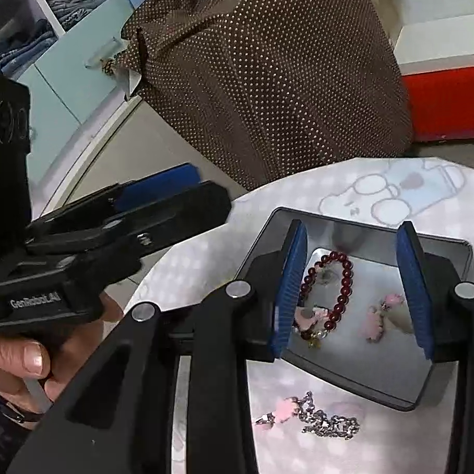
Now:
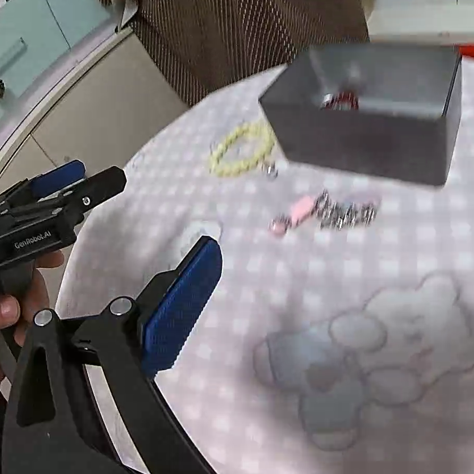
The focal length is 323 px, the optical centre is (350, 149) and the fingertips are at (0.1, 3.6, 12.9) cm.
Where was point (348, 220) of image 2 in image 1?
[330, 429]
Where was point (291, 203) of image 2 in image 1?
[278, 395]
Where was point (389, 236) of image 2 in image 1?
[370, 451]
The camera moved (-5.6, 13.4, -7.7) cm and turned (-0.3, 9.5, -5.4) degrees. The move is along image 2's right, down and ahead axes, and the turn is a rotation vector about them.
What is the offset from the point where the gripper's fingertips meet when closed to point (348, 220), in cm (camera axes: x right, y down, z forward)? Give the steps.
In image 1: (330, 429)
Lens distortion: too large to triangulate
Depth ≈ 22.9 cm
Right of the camera = (x − centre x) × depth / focal length = (348 − 350) × 22.9 / 323 = -0.1 cm
Down from the camera = (y − centre y) × depth / focal length = (220 − 149) × 22.9 / 323 = 5.0 cm
Offset = (right, down, depth) − fingertips = (-0.1, 5.0, 22.9) − (0.1, 3.6, 12.9) = (-0.2, 1.4, 10.0) cm
Would closing now pinch that exact spot? no
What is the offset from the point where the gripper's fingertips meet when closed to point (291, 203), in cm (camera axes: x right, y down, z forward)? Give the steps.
In image 1: (278, 395)
Lens distortion: too large to triangulate
Depth ≈ 25.1 cm
Right of the camera = (x − centre x) × depth / focal length = (291 − 350) × 25.1 / 323 = -4.6 cm
Down from the camera = (y − centre y) × depth / focal length = (203 − 149) × 25.1 / 323 = 4.2 cm
Offset = (right, down, depth) − fingertips = (-4.6, 4.2, 25.1) − (0.1, 3.6, 12.9) = (-4.7, 0.6, 12.2) cm
Would closing now pinch that exact spot? no
